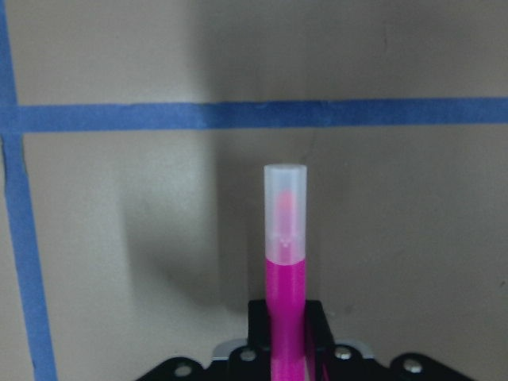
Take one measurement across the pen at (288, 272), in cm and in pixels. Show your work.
True size ≈ 1.5 cm
Endpoints: (266, 272), (304, 272)
Apparent size = 304 − 266 = 38 px
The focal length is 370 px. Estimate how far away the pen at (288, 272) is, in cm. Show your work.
Distance from the camera = focal length × true size / apparent size = 370 × 1.5 / 38 = 14.6 cm
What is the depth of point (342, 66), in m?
0.139
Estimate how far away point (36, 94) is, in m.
0.136
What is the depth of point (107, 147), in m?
0.141
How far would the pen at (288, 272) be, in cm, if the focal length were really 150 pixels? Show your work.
Distance from the camera = focal length × true size / apparent size = 150 × 1.5 / 38 = 5.9 cm
